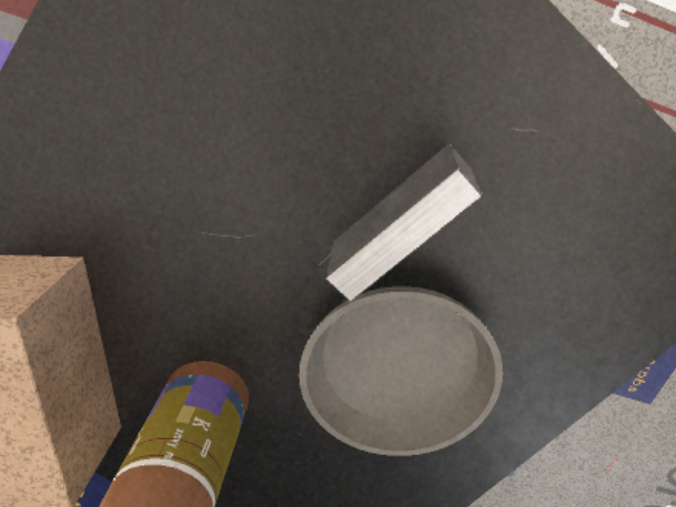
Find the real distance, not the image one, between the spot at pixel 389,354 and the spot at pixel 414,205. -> 13.5 centimeters.
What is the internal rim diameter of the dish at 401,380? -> 12.5 centimeters.
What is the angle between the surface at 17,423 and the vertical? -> 90 degrees.
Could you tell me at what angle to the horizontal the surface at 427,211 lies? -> 0 degrees.
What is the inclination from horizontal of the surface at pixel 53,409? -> 90 degrees.
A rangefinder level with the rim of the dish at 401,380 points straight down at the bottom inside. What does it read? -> 2.1 centimeters.
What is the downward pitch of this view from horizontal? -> 64 degrees.
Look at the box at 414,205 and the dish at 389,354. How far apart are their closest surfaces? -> 1.4 centimeters.
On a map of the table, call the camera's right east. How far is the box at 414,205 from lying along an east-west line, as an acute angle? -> 44 degrees.
